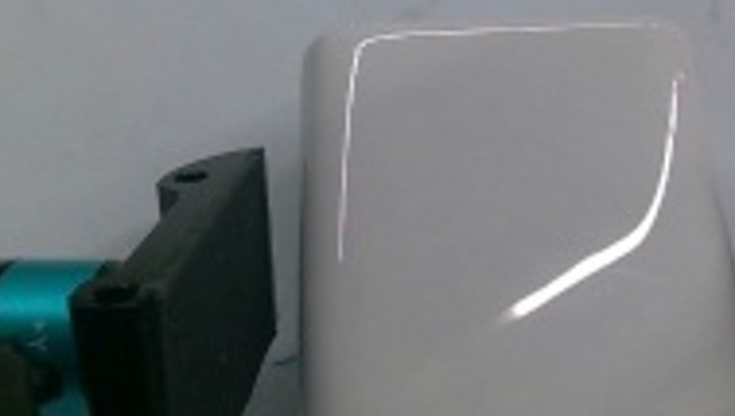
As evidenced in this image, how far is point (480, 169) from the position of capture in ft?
0.278

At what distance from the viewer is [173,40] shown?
5.11 inches

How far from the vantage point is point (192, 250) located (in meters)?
0.075

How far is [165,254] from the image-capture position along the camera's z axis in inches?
2.94

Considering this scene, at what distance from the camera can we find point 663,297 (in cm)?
7.8

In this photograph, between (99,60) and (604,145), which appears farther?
(99,60)

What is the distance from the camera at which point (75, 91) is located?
0.417 ft

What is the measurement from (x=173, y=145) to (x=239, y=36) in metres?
0.020

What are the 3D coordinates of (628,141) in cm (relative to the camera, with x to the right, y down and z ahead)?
(2.7, -0.7, 8.5)

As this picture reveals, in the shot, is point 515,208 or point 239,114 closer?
point 515,208

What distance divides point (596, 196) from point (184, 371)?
0.138ft

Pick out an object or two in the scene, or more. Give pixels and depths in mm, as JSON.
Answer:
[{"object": "charger", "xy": [526, 250], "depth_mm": 81}]

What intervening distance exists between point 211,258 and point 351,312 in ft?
0.046

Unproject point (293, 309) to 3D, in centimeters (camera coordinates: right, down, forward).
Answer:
(-0.9, 1.2, 10.3)

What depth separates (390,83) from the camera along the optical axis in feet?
0.293

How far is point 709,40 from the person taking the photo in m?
0.126
